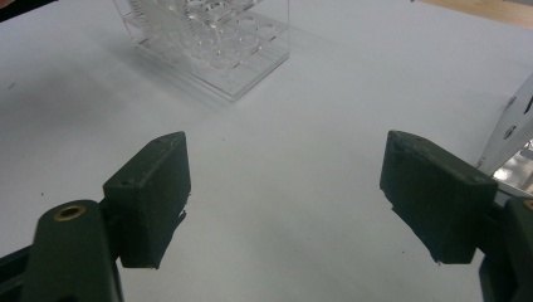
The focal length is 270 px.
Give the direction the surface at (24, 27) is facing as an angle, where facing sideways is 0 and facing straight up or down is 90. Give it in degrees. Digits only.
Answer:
90
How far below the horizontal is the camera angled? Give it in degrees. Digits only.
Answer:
53
